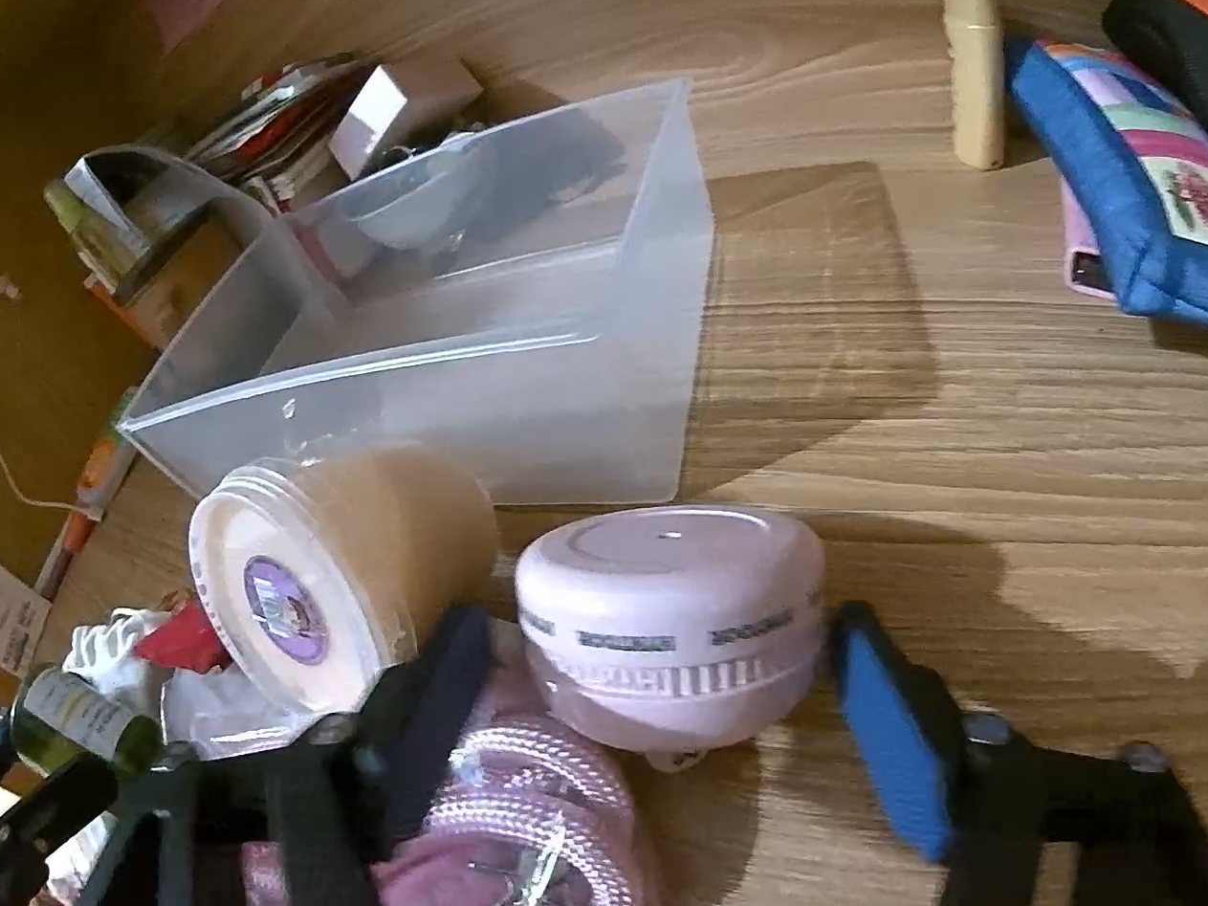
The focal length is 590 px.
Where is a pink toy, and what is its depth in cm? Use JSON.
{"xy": [673, 628], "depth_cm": 9.3}
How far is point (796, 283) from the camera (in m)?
0.218
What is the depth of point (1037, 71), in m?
0.173
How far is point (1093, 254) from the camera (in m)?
0.158
